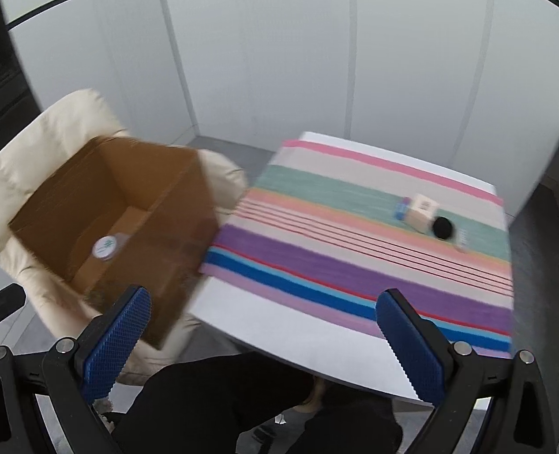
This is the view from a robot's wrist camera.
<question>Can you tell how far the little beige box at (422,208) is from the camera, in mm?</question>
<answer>approx. 455 millimeters</answer>
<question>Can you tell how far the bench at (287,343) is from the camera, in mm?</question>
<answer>approx. 376 millimeters</answer>
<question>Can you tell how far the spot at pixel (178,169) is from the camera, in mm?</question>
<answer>approx. 431 millimeters</answer>
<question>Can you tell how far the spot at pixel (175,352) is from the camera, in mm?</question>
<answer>approx. 425 millimeters</answer>
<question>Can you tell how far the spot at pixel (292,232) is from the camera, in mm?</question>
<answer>approx. 498 millimeters</answer>
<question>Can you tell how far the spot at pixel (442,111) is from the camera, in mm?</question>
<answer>approx. 802 millimeters</answer>
